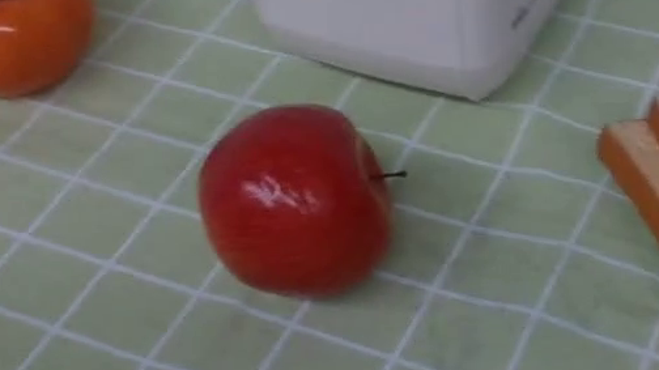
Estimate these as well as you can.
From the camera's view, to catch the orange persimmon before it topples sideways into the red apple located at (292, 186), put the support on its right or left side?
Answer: Right
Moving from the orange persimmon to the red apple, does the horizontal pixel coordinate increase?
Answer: Yes
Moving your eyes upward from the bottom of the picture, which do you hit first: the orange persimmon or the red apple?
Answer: The red apple
